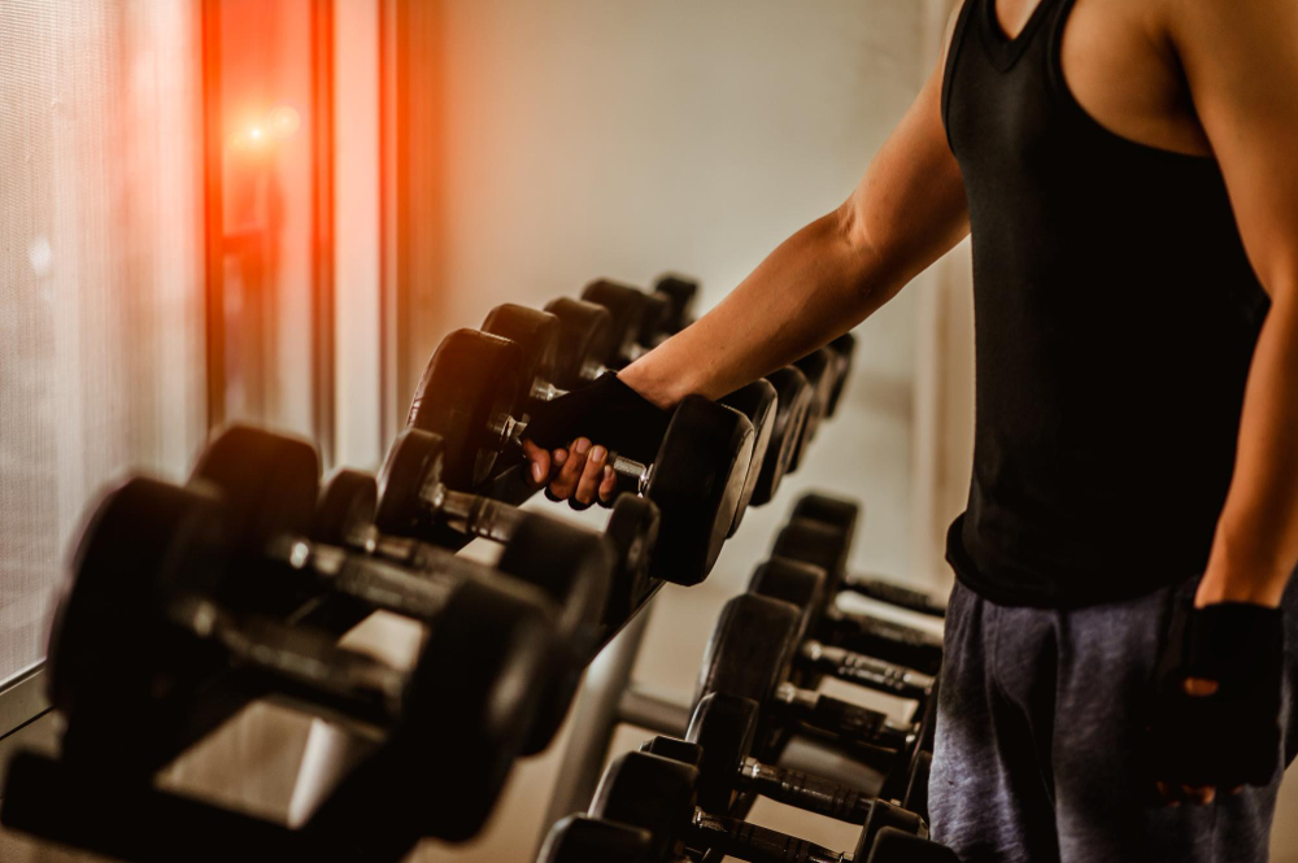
[request] Report the depth difference of the black workout glove at pixel [1236, 702] with respect to the dumbbell at pixel [240, 656]. A rough figure will do. Don't use digits.
[reply] Eighteen centimetres.
[request] Report the depth difference of the surface at [1022, 204] with respect to the black dumbbell weight plate at pixel [474, 701]. A rough figure will do. Don't use digits.
[reply] Thirty-one centimetres.
[request] Report the depth difference of the surface at [879, 230] with respect to the surface at [1110, 487]. A rough figure will do. Don't use digits.
[reply] Twenty-five centimetres.
[request] What is the distance between the camera and the surface at [1168, 545]? A rough figure will do. Don't use digits.
[reply] One hundred thirty-seven centimetres.
[request] Based on this photo, what's the distance between the black dumbbell weight plate at pixel [474, 701] and the surface at [1110, 487]? A rough figure will do. Don't use digits.
[reply] Fifty-eight centimetres.
